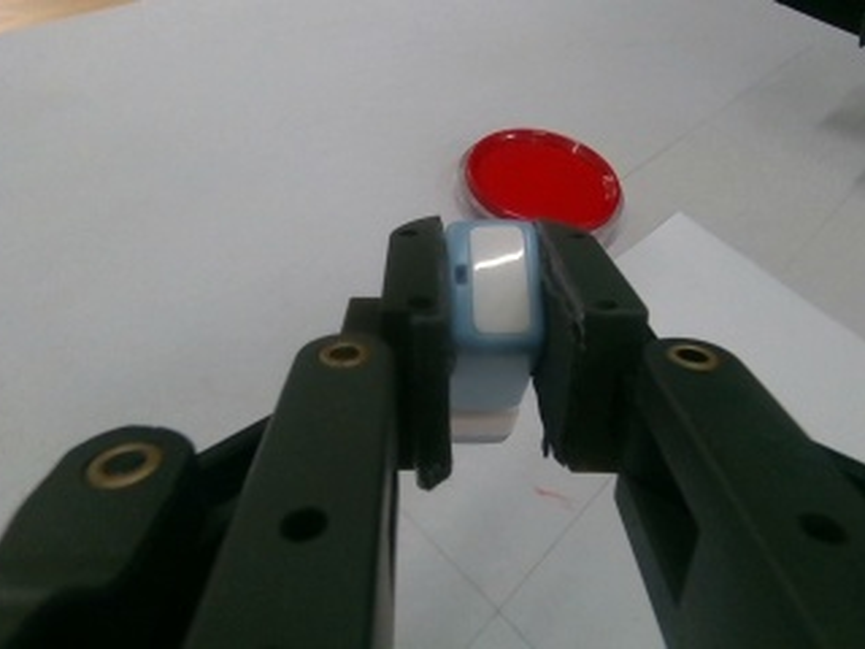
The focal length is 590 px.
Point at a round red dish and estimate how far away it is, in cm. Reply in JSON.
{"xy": [539, 177], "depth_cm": 28.1}
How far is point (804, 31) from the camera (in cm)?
47.6
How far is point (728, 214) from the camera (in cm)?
30.5
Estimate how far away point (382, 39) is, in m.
0.371
